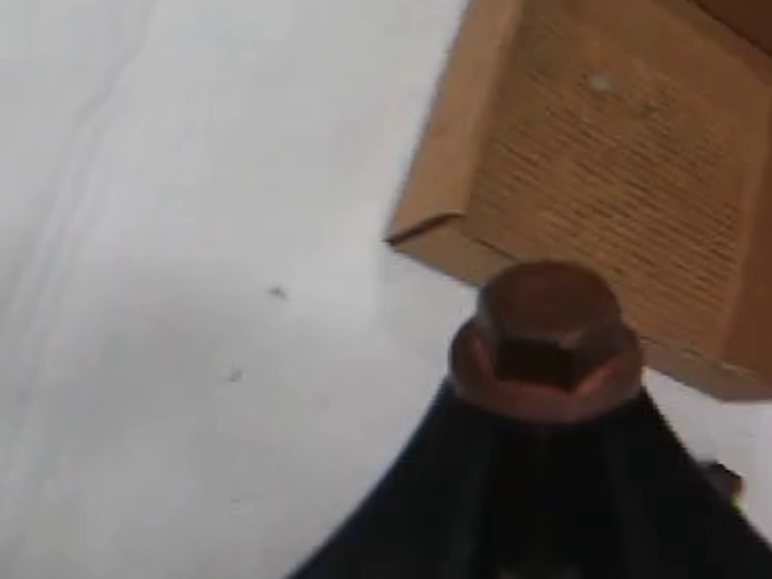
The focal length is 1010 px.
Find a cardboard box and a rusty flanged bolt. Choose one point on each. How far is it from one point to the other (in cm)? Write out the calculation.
Cardboard box: pixel (645, 116), depth ≈ 39.5 cm
Rusty flanged bolt: pixel (547, 352), depth ≈ 9.7 cm
Gap in the image plane ≈ 5.9 cm
Depth gap = 39.5 - 9.7 = 29.8 cm
Straight-line distance = √(gap in the image plane² + depth gap²) = √(5.9² + 29.8²) = 30.4 cm
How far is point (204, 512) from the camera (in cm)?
26.4
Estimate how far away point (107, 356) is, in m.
0.260
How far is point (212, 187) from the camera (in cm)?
28.8
